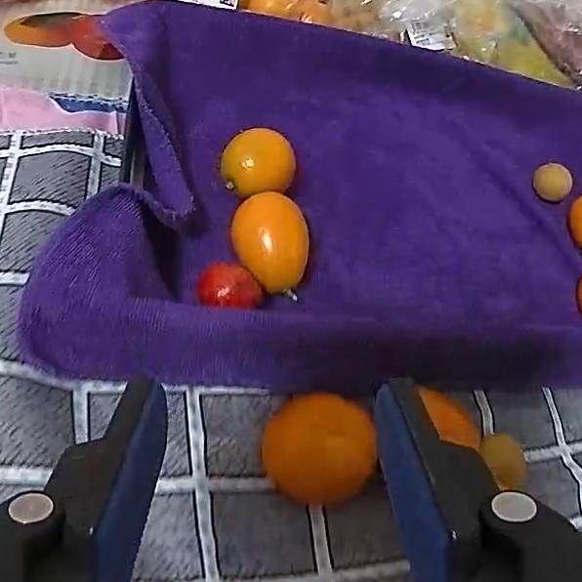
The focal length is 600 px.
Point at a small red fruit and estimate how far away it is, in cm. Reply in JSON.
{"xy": [224, 283], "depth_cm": 22.8}
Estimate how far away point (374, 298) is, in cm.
26.7
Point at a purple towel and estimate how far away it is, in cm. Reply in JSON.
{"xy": [440, 270], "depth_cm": 28.9}
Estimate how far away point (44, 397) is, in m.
0.197
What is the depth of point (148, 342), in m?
0.203
